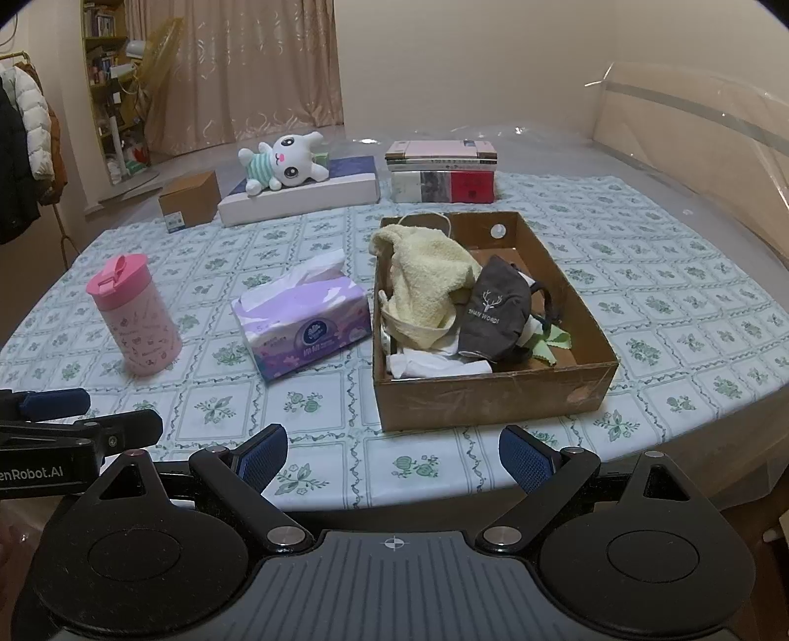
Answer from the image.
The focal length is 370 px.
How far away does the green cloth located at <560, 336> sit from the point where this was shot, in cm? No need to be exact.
39 centimeters
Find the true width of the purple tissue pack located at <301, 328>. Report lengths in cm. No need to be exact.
14 centimeters
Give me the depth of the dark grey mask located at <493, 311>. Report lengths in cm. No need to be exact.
35 centimeters
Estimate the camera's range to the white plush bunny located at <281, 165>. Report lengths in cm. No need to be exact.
70 centimeters
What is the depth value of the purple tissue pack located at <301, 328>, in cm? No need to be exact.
37 centimeters
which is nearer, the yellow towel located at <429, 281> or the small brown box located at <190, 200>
The yellow towel
